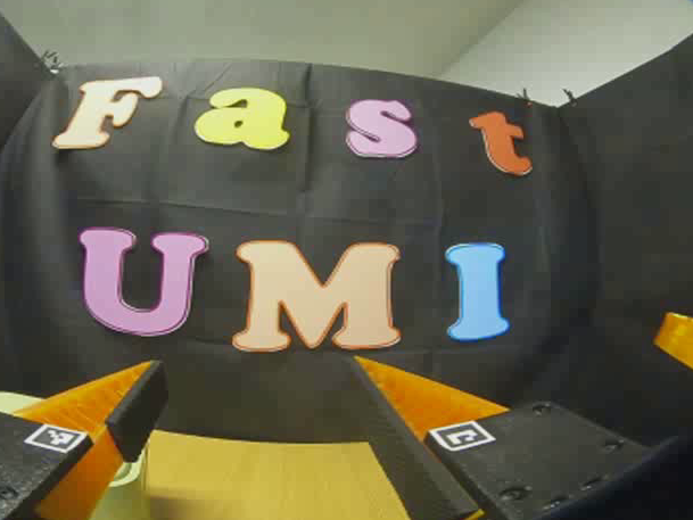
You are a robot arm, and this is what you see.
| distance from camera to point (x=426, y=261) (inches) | 30.6 |
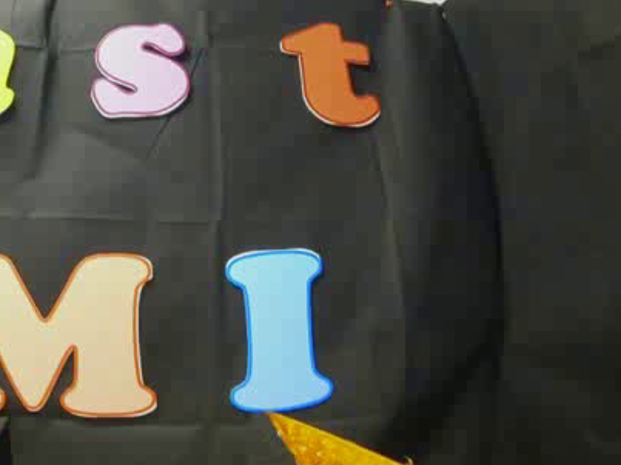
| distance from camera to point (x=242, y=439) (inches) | 28.0 |
